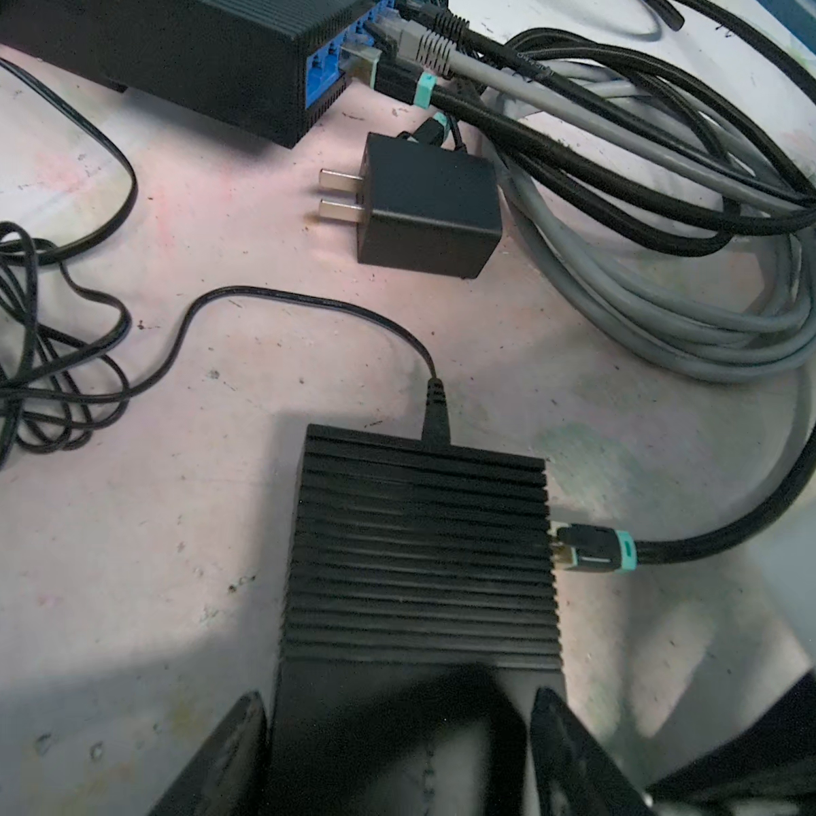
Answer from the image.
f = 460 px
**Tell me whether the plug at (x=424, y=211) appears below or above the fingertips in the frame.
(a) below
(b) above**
(b) above

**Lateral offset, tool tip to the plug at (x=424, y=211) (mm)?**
Right 12 millimetres

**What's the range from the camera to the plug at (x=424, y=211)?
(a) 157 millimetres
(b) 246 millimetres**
(a) 157 millimetres

